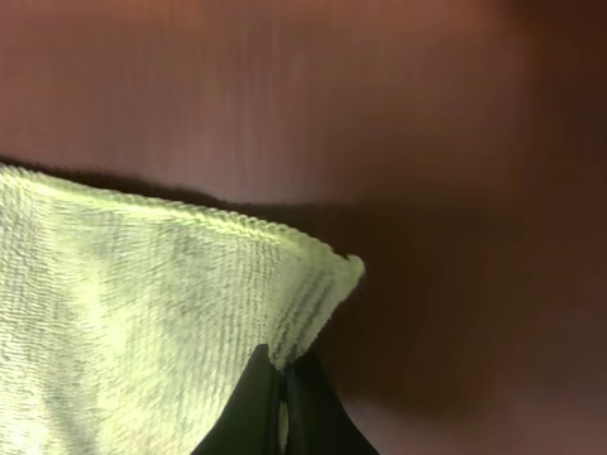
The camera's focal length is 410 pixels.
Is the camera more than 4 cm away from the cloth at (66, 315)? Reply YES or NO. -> YES.
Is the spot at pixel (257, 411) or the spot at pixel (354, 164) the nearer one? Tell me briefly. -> the spot at pixel (257, 411)
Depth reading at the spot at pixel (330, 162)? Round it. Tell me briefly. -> Roughly 10 cm.
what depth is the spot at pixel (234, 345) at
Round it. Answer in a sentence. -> Its depth is about 10 cm.
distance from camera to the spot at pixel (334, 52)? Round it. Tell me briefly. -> Around 10 cm.
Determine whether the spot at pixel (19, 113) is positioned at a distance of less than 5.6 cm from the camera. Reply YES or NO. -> NO.
